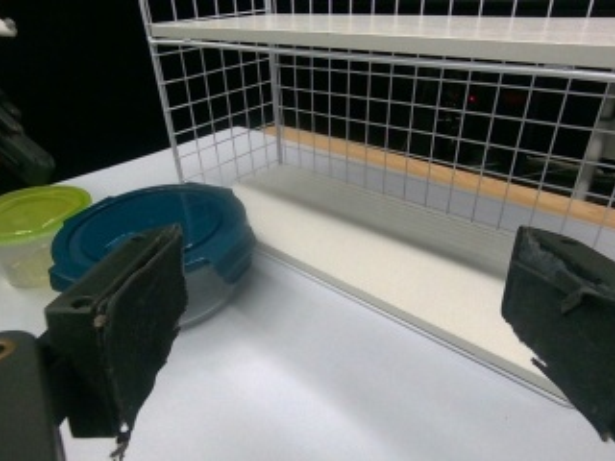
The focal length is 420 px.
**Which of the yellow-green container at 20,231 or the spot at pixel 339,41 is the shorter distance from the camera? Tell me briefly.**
The spot at pixel 339,41 is closer.

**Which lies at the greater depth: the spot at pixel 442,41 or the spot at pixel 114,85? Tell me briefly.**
The spot at pixel 114,85 is further.

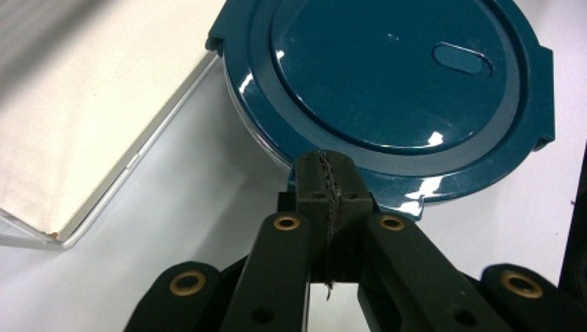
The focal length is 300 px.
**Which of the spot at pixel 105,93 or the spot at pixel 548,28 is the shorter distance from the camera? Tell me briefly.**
The spot at pixel 105,93 is closer.

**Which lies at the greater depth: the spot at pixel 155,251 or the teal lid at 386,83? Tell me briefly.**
The spot at pixel 155,251 is further.

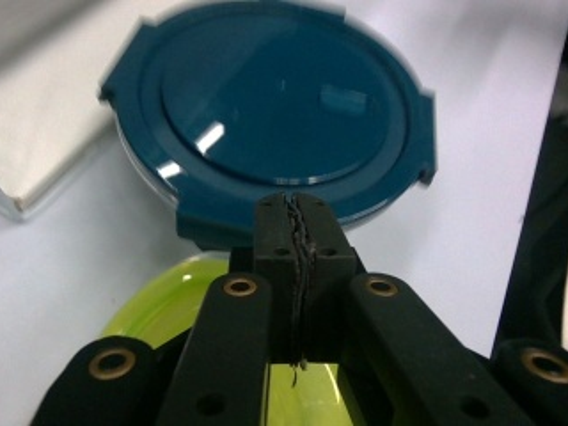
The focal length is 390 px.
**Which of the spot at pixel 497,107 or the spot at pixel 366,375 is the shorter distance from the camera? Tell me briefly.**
The spot at pixel 366,375 is closer.

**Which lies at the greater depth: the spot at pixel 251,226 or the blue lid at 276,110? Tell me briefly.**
The blue lid at 276,110 is further.

